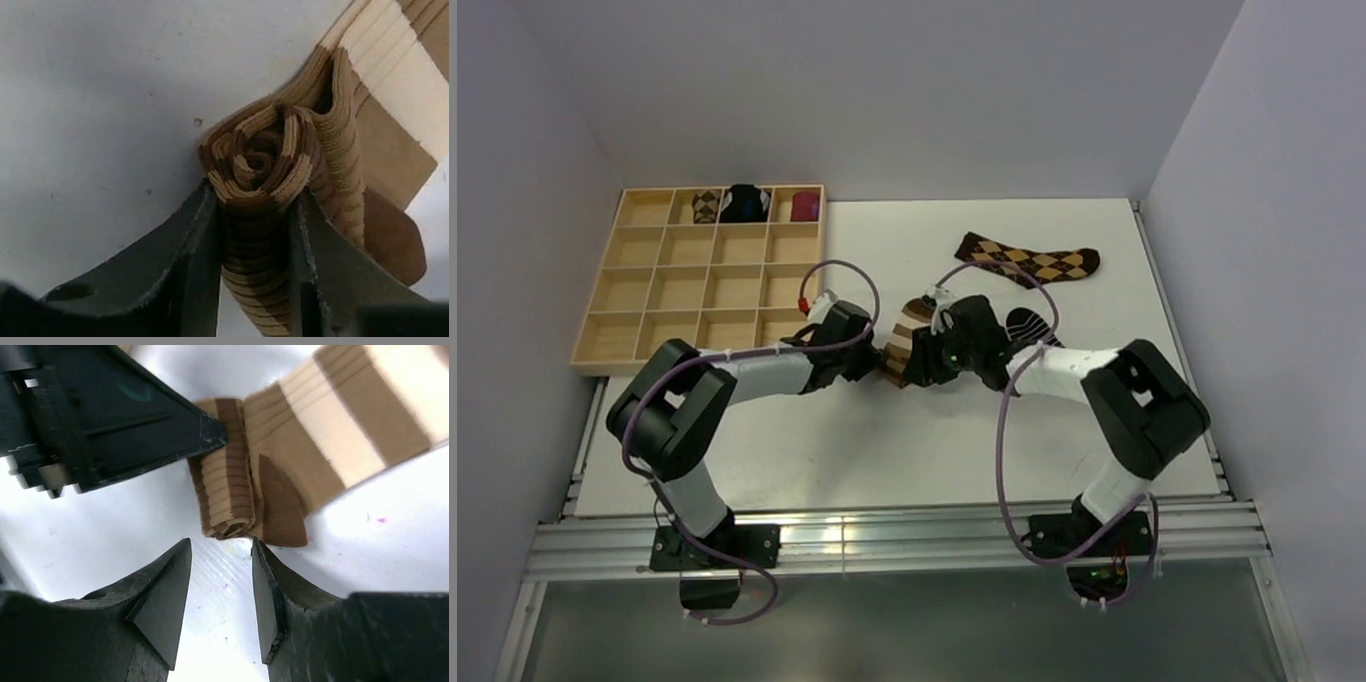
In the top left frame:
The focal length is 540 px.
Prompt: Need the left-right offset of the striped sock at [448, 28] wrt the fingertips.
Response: 61 mm to the right.

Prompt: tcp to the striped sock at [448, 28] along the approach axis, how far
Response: 59 mm.

